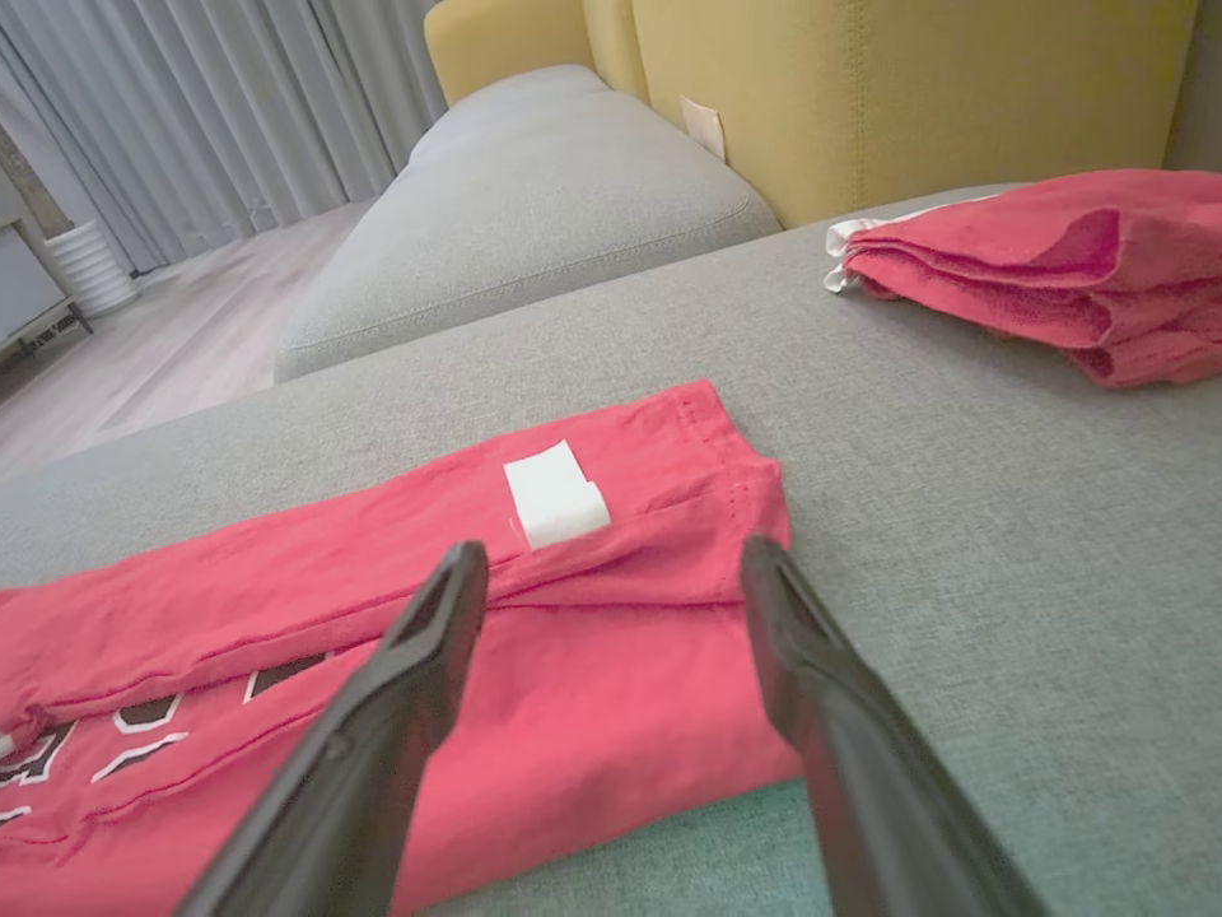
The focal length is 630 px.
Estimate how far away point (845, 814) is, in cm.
6.8
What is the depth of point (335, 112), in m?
3.185
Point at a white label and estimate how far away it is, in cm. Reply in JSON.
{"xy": [555, 496], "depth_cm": 19.9}
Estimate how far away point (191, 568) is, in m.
0.232
